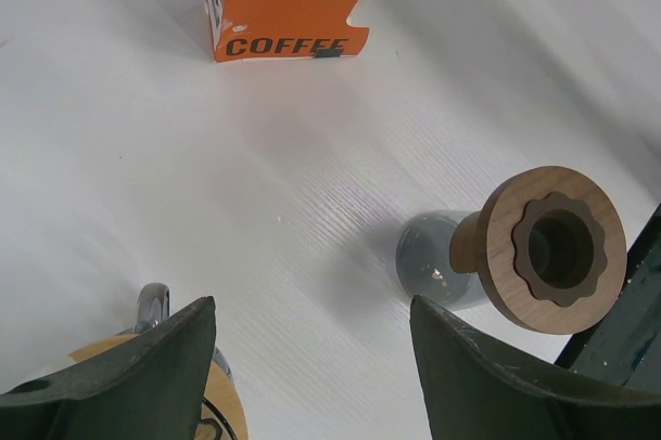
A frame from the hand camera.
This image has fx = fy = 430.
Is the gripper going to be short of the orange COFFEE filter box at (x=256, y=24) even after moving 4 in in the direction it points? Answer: yes
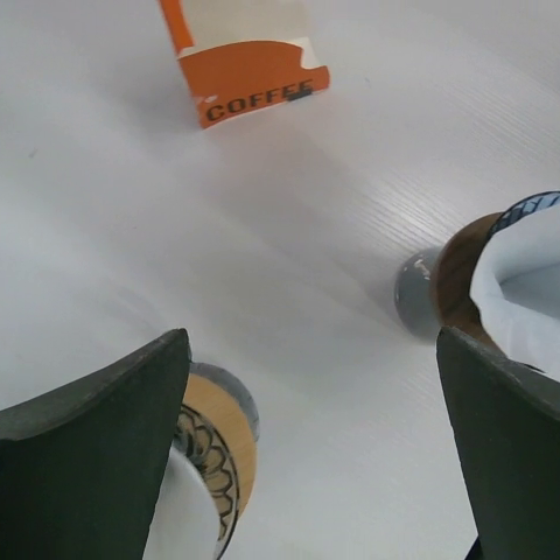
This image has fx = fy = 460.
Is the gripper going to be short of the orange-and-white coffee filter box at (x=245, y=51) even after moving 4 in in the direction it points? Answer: yes
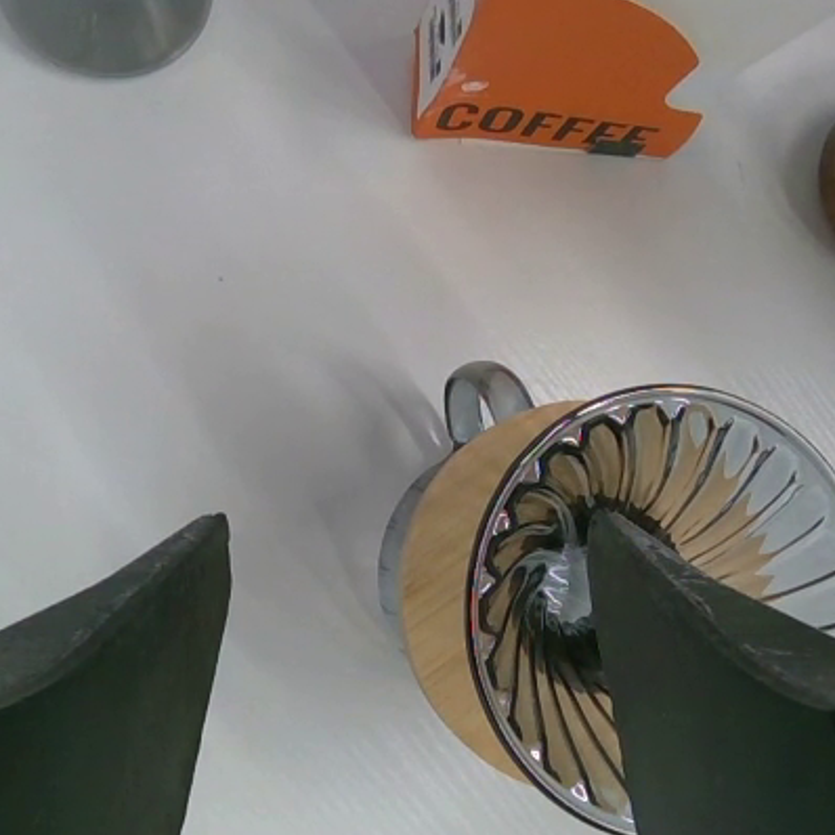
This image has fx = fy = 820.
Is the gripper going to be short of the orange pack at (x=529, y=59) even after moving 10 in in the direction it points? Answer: no
